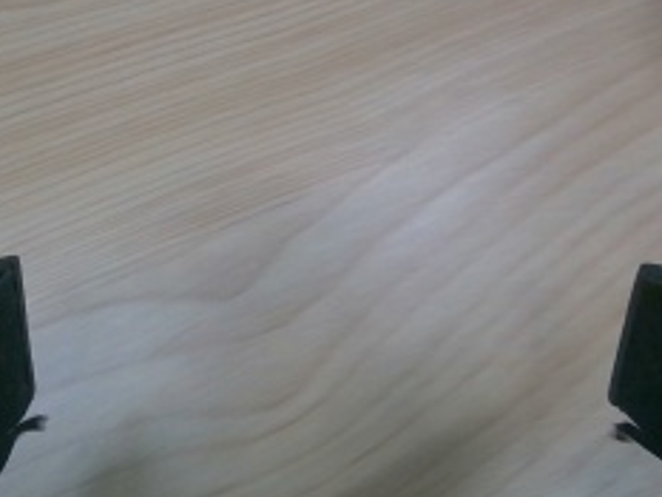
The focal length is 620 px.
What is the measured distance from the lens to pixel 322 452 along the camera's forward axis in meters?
0.118

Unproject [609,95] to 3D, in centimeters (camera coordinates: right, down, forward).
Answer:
(7.4, -4.1, 17.4)

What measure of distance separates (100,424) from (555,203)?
0.376ft

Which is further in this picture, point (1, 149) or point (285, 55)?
point (285, 55)

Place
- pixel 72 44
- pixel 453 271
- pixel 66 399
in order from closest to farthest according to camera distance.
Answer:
pixel 66 399 < pixel 453 271 < pixel 72 44

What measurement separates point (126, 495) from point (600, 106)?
150 millimetres

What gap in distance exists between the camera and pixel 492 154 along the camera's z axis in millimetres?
160

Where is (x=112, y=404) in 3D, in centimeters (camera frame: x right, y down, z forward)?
(-4.3, 3.1, 11.7)

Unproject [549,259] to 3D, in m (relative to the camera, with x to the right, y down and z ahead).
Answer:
(0.049, 0.003, 0.146)

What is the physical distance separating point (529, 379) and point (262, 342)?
5.5cm

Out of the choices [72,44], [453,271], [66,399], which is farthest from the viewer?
[72,44]

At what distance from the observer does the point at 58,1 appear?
17.1 cm

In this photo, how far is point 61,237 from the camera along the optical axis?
13.3 cm

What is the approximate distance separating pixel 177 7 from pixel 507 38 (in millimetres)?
94

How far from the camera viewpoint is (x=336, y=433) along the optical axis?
12.0 cm

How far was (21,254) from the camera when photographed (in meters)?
0.130

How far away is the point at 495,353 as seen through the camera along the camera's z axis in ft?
0.435

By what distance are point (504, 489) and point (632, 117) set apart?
0.106m

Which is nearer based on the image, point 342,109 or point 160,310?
point 160,310

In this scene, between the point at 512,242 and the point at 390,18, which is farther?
the point at 390,18

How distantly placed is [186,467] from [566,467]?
73 millimetres

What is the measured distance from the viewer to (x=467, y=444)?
0.122m

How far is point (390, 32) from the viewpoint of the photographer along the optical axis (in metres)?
0.178
